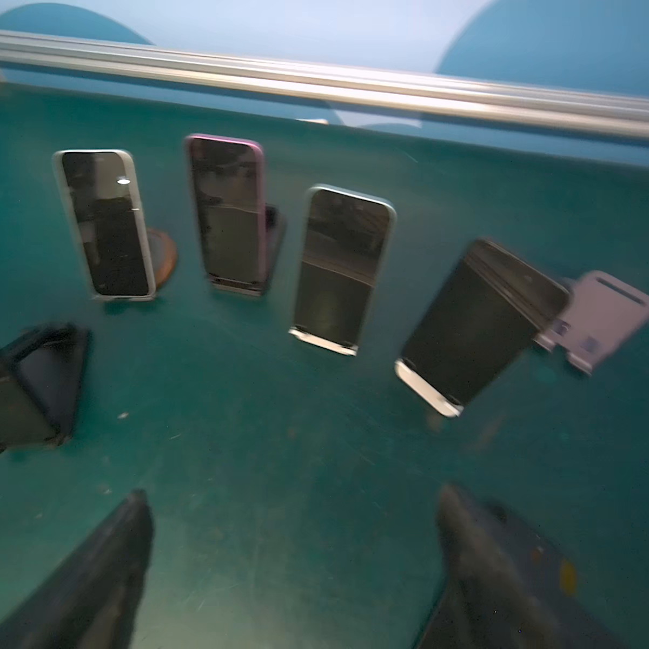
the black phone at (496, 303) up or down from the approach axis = Down.
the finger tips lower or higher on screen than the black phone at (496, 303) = Lower.
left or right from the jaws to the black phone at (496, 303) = Right.
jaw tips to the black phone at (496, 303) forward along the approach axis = 178 millimetres.
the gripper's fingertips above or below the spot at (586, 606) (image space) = Above.
